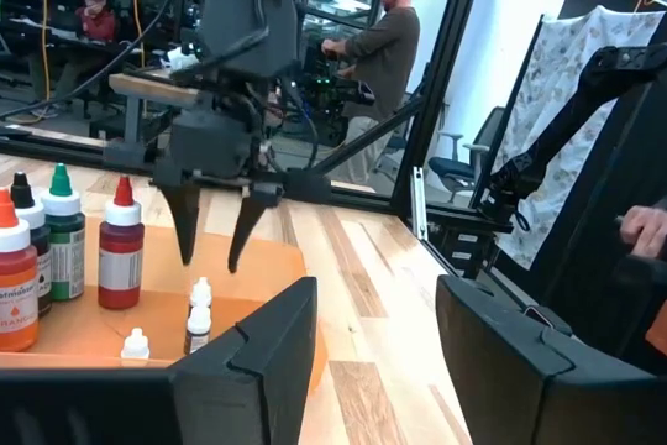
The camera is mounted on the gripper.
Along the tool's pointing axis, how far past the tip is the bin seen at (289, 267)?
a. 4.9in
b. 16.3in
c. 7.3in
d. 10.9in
d
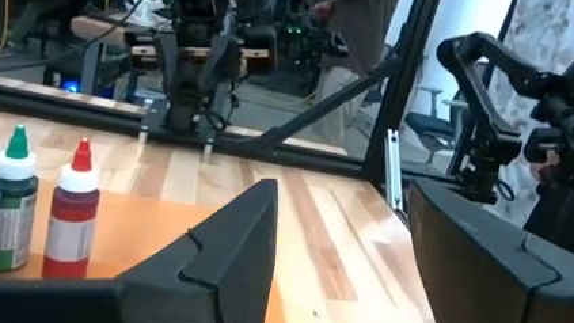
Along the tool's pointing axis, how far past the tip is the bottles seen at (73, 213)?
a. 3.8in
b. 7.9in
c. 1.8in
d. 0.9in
b
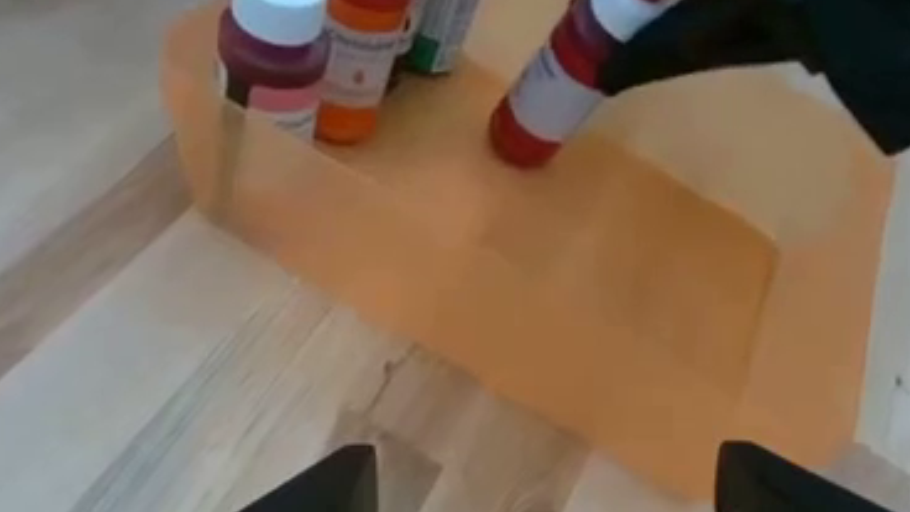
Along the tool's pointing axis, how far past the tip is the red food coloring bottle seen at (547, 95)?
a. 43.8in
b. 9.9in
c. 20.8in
b
